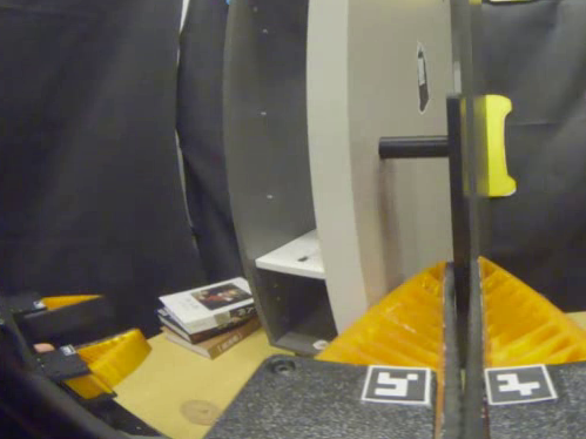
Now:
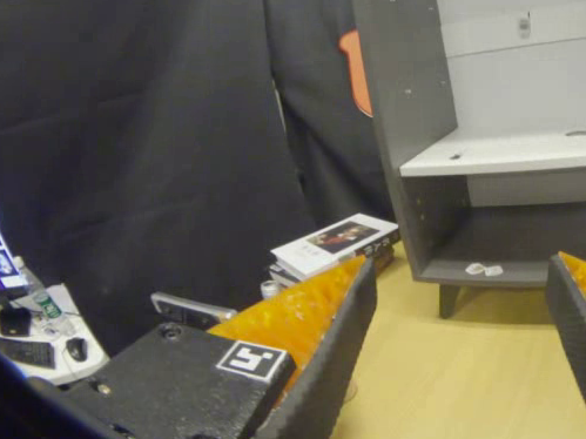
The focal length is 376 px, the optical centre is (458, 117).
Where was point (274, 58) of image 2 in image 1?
[180, 115]
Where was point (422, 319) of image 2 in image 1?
hidden
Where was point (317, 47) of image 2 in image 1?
[218, 113]
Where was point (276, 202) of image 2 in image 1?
[170, 252]
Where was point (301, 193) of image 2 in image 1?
[195, 247]
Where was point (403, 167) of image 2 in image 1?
[257, 259]
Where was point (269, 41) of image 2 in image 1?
[179, 98]
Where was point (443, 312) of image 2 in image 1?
hidden
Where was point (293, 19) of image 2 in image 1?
[201, 82]
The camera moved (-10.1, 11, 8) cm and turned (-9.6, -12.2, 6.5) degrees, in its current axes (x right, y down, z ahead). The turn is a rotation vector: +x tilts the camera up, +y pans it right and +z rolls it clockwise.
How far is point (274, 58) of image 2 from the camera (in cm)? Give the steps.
In image 1: (180, 115)
Lens distortion: too large to triangulate
Depth by eye ≈ 100.7 cm
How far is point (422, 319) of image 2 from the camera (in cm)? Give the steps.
In image 1: hidden, so can't triangulate
Depth by eye ≈ 54.1 cm
